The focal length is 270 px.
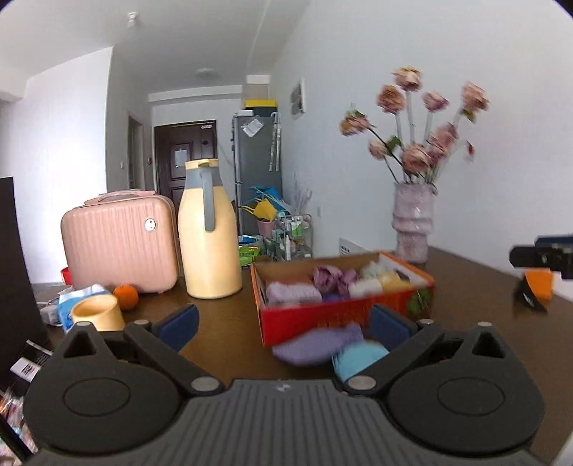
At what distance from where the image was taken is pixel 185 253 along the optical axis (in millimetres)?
579

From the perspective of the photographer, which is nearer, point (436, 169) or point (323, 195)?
point (436, 169)

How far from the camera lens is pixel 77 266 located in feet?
1.678

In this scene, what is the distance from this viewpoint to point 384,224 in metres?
1.276

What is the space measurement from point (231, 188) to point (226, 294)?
426.6 centimetres

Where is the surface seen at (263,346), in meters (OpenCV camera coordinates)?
(-0.034, 0.172, 0.408)

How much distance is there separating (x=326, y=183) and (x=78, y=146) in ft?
8.368

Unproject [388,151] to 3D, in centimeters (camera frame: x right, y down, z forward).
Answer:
(27.4, -23.1, 64.7)

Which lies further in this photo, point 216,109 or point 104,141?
point 216,109

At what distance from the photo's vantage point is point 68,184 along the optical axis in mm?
2126

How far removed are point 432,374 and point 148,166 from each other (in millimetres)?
4708

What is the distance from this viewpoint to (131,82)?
2763 millimetres

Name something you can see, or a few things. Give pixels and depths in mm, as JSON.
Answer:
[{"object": "red cardboard box", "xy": [304, 319], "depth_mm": 401}, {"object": "yellow thermos jug", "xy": [210, 233], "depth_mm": 557}]

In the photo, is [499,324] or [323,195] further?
[323,195]

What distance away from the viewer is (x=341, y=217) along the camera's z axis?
175.6cm

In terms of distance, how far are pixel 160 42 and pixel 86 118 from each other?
116.5 centimetres

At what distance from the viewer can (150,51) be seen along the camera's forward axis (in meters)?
2.283

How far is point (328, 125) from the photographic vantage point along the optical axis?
177.9 cm
